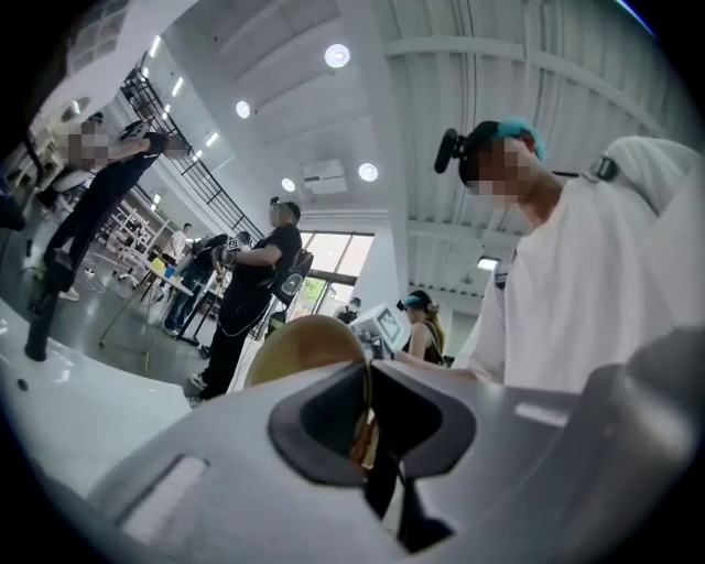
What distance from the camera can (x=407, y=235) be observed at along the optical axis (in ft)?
7.371

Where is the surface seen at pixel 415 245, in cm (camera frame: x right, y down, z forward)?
(92.9, -57.2, 268.1)

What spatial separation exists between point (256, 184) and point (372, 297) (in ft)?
20.535

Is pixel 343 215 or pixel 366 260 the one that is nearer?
pixel 366 260

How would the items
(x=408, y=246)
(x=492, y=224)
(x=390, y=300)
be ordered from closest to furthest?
(x=492, y=224) → (x=408, y=246) → (x=390, y=300)

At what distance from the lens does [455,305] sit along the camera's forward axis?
3.389 meters

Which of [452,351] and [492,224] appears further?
[452,351]

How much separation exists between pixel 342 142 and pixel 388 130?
3.891 m

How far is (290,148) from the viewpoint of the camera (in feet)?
14.376

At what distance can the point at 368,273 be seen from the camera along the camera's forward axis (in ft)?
14.334

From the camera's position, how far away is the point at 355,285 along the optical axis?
4267 millimetres

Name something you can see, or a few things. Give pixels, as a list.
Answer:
- bowl (300,349)

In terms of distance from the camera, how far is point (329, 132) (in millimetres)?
3754

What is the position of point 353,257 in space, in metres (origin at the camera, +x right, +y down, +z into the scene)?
(-0.231, -0.699, 5.234)

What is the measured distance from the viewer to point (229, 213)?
4765mm

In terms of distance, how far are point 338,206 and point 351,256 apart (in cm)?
224.9

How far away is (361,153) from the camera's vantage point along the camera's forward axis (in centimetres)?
406.6

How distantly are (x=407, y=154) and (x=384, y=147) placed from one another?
36.4 centimetres
